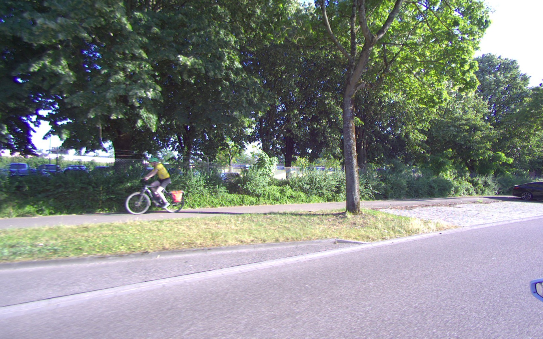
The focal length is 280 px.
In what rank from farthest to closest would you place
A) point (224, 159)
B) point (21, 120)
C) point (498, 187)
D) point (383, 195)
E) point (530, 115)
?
point (224, 159) > point (498, 187) > point (530, 115) > point (383, 195) > point (21, 120)

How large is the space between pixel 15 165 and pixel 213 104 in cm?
687

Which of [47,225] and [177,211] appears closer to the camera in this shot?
[47,225]

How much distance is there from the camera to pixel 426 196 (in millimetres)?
19664

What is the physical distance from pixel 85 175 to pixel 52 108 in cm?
286

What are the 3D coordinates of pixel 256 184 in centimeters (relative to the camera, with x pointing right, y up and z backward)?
(-81, -61, -1342)

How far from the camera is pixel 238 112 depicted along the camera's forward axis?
932cm

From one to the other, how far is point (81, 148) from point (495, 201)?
76.8 ft

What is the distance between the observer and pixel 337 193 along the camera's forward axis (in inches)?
618

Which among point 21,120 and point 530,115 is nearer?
point 21,120

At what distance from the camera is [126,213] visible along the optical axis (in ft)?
29.8

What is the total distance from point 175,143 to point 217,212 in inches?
526

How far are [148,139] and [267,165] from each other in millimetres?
5989

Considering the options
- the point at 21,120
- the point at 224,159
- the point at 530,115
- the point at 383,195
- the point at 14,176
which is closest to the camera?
the point at 14,176

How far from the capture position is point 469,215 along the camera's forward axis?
11494 mm

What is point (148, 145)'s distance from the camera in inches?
537

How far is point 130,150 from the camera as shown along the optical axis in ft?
57.1

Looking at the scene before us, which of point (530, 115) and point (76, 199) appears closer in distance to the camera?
point (76, 199)

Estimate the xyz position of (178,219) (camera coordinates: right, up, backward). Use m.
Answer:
(-2.83, -1.36, -8.28)

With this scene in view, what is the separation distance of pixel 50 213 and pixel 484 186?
30714 millimetres

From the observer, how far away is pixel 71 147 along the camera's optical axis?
9.82 metres

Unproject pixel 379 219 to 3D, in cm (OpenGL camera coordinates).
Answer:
(350, -152, -917)

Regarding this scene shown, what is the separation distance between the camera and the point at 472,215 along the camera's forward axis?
11.4 metres
